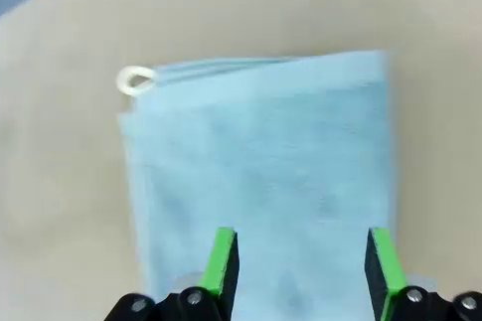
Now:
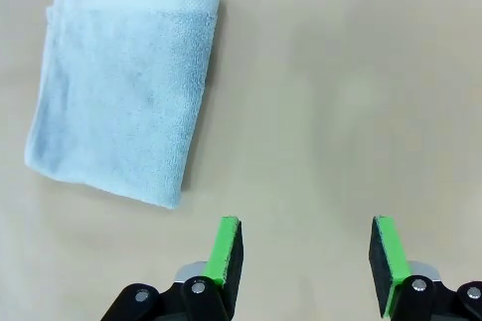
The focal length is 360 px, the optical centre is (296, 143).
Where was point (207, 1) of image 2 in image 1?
[368, 61]
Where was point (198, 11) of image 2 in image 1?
[359, 76]
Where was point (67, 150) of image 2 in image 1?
hidden
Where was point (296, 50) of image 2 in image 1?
[480, 94]
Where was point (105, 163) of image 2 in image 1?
[276, 297]
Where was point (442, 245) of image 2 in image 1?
out of view
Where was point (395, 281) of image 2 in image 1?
on the gripper
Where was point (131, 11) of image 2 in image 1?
[264, 95]
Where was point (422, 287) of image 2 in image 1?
on the gripper
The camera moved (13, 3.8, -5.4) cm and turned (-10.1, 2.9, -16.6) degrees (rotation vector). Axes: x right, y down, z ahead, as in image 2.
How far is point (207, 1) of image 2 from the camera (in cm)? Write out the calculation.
Same point in image 1: (368, 61)
Lens distortion: too large to triangulate
Depth by eye ≈ 27.6 cm
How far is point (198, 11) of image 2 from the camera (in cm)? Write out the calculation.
Same point in image 1: (359, 76)
Lens distortion: too large to triangulate
Depth by eye ≈ 28.0 cm
